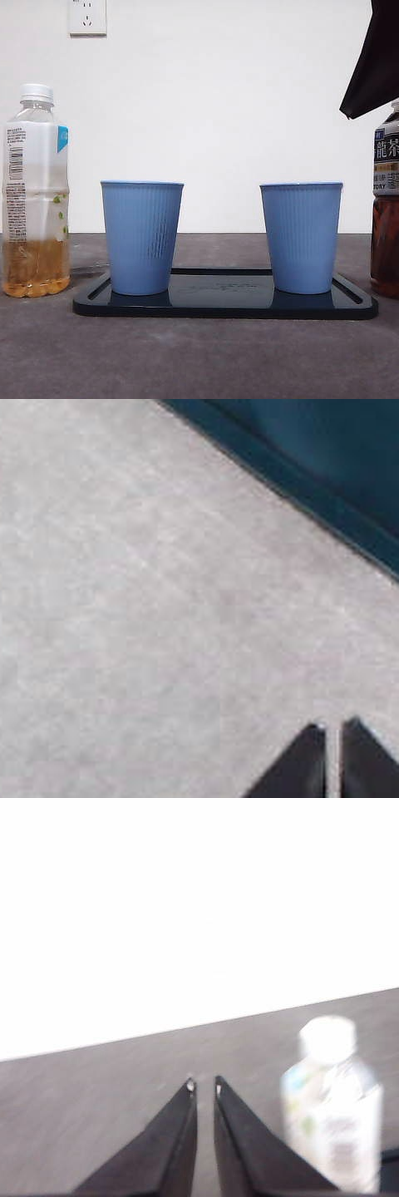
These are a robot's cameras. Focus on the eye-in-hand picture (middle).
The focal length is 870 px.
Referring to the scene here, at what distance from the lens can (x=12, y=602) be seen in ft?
1.088

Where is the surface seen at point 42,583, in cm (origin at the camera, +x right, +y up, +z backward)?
(-5.6, 0.6, -33.1)

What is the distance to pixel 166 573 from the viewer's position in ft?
1.039

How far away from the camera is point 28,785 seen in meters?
0.308

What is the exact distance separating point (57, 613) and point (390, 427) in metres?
0.136

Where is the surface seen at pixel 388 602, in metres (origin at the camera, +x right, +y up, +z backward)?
(0.063, -0.002, -0.288)

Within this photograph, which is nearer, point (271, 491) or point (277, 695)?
point (277, 695)

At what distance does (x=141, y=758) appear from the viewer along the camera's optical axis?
299 mm

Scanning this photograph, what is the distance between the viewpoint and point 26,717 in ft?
1.037

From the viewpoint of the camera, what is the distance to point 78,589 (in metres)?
0.325

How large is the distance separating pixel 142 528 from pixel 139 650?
4.6 cm

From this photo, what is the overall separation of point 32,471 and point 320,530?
0.117 metres

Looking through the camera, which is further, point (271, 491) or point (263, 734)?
point (271, 491)

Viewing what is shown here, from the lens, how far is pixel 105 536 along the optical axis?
12.93 inches

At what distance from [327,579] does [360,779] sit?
199 millimetres

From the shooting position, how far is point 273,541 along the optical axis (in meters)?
0.308

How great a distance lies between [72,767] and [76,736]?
0.010 metres

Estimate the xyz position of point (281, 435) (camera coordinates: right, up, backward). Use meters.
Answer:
(0.029, 0.060, -0.316)

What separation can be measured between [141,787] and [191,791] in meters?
0.017

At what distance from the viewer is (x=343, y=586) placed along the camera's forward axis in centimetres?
29.5
